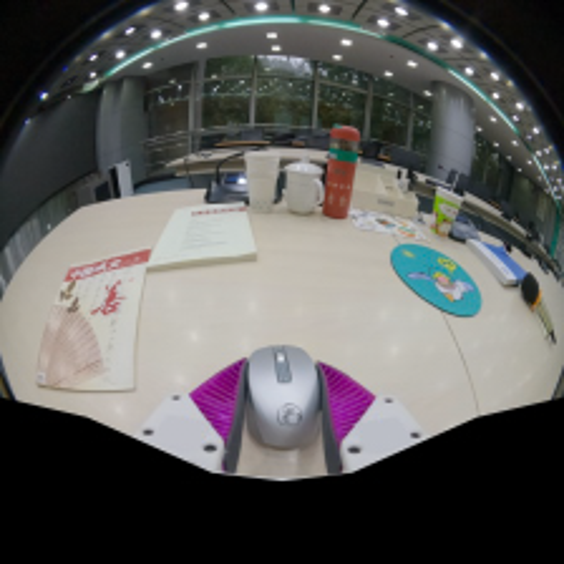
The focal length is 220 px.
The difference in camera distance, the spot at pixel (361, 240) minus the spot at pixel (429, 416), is 28 cm.
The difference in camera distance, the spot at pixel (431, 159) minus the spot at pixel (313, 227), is 251 cm.
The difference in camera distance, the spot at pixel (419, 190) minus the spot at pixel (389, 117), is -232 cm.
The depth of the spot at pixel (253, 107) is 368 cm.
